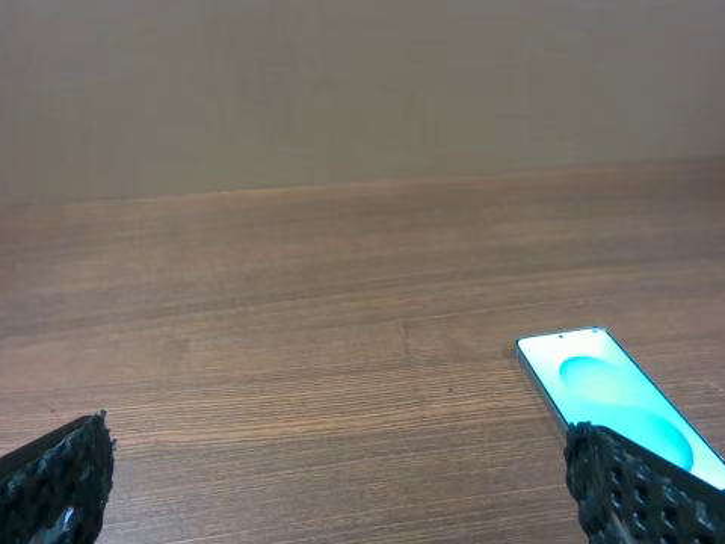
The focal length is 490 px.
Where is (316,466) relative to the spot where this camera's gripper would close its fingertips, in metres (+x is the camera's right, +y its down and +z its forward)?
(-0.023, 0.074, 0.176)

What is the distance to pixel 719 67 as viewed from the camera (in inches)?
23.38

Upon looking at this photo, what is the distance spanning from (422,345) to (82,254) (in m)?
0.345

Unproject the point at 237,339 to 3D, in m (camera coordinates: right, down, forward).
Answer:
(-0.093, 0.050, 0.363)

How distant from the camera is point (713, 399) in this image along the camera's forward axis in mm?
307

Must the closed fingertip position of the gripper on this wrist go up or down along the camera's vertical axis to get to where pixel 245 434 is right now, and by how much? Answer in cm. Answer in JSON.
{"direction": "down", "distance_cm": 6.3}

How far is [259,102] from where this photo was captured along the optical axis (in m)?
0.548

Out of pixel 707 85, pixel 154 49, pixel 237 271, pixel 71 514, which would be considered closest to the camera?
pixel 71 514

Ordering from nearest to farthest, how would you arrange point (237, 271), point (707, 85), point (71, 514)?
point (71, 514) < point (237, 271) < point (707, 85)

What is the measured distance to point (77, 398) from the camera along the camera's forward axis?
31.6 cm

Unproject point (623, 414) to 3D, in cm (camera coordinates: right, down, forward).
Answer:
(15.3, 8.4, 28.9)

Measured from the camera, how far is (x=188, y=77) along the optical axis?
0.525 metres

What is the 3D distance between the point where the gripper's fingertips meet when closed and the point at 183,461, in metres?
0.217

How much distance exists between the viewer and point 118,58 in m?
0.505

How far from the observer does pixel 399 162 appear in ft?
1.995

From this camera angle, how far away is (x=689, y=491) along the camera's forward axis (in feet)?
0.227

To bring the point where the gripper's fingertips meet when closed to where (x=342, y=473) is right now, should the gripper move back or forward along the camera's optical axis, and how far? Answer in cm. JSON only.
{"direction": "forward", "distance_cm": 17.2}

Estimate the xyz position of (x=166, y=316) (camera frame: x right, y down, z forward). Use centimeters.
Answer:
(-15.7, 3.6, 38.8)

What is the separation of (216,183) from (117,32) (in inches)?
7.30

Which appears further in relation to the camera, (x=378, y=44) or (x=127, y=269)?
(x=378, y=44)

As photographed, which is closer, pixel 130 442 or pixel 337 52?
pixel 130 442

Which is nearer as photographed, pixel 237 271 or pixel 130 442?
pixel 130 442

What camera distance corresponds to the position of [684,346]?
13.69 inches

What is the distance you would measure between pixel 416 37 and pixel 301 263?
0.285 meters

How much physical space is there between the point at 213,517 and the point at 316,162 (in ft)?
1.423

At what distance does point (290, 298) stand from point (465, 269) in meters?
0.157

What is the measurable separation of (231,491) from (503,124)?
0.512 metres
